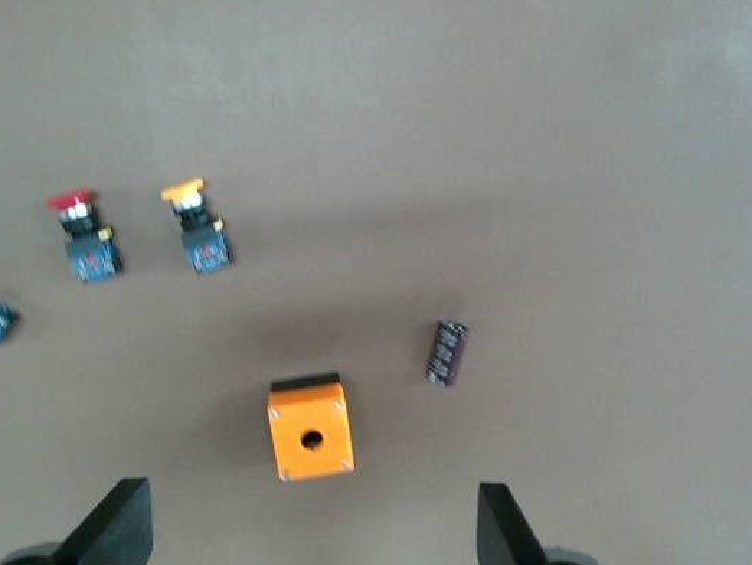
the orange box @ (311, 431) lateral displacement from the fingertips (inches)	1.1 left
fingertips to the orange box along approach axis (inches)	14.4
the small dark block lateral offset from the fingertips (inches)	4.2 right
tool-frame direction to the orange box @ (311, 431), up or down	down
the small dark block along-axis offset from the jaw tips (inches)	15.4
